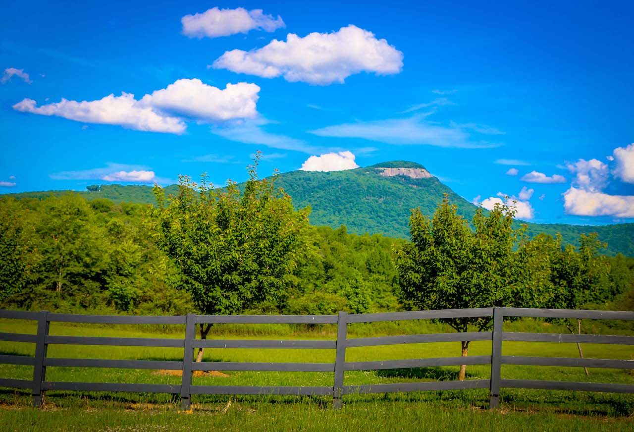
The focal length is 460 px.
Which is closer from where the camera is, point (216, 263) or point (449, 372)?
point (216, 263)

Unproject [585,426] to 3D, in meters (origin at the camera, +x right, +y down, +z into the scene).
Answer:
(4.14, 3.25, 7.04)

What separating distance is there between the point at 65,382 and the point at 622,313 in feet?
32.8

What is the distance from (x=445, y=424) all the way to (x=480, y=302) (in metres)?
13.2

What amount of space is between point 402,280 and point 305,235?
516cm

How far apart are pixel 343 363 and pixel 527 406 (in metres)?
3.54

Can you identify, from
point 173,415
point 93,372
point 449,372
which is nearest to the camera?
point 173,415

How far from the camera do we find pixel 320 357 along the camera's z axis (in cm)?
3231

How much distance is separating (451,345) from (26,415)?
192ft

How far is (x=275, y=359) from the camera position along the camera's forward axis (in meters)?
27.4

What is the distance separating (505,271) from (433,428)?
1418cm

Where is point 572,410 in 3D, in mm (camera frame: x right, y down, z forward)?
(4582, 3488, 8180)

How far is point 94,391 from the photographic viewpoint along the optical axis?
870cm

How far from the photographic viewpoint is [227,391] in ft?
26.2

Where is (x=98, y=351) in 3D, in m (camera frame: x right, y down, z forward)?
(-13.42, 8.31, 27.97)

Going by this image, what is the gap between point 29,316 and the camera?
8305 millimetres

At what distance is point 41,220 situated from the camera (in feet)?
189

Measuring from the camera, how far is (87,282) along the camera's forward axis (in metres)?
58.9

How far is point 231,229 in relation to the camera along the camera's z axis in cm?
1736

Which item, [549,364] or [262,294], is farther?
[262,294]

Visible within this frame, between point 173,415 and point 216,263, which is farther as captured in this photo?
point 216,263

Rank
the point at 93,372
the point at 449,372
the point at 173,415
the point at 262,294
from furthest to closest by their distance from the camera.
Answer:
the point at 449,372 > the point at 262,294 > the point at 93,372 > the point at 173,415

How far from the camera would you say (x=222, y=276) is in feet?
56.9
